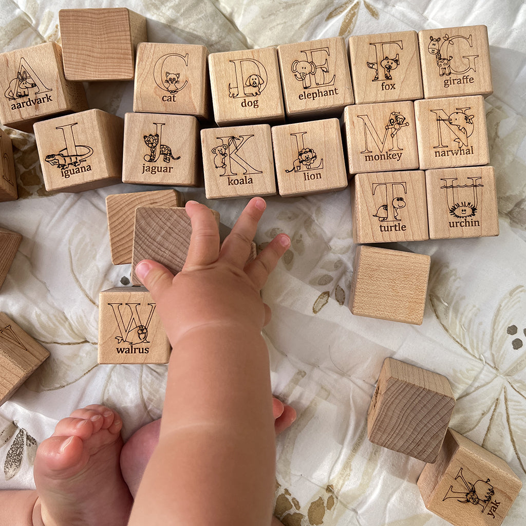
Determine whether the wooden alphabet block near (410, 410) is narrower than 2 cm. Nope
